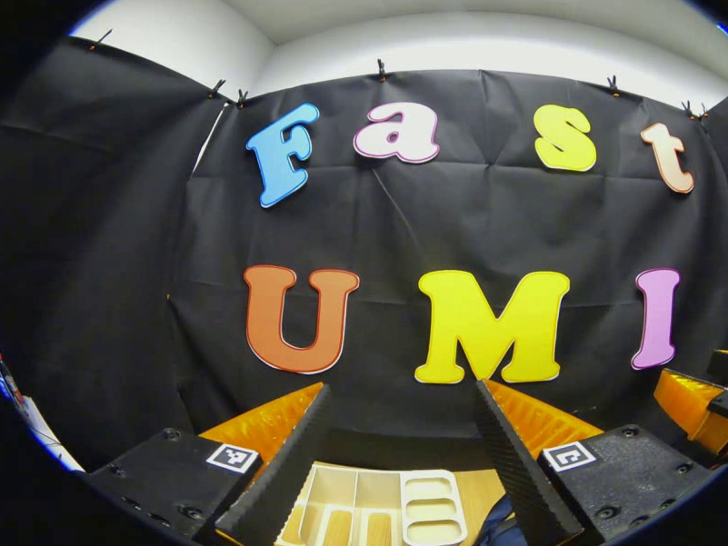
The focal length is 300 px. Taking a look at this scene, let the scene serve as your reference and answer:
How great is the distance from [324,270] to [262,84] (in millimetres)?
917

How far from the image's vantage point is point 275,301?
651mm

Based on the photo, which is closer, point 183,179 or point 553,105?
point 553,105

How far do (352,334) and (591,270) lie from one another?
562mm

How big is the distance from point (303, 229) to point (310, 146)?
0.270 m

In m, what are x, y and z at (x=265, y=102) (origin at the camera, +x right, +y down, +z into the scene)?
(-0.361, -0.640, 0.774)

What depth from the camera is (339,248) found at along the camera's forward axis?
648 mm

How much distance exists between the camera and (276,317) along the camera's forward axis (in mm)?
647

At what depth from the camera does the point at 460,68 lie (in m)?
0.672

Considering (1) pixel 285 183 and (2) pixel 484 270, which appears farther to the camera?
(1) pixel 285 183

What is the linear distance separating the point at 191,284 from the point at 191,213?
22.7 cm

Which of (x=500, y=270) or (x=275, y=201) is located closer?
(x=500, y=270)

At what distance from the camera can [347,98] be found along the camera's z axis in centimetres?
70.8

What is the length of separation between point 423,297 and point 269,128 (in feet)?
2.301

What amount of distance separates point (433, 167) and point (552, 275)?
15.51 inches

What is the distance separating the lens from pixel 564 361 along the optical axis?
0.496 m

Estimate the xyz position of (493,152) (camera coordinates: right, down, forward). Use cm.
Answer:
(31.5, -34.5, 60.6)

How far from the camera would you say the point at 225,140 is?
758 millimetres

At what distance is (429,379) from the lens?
558mm

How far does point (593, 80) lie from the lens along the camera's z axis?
52.5cm

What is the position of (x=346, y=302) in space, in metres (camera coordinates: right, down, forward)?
(-0.039, 0.074, 0.625)
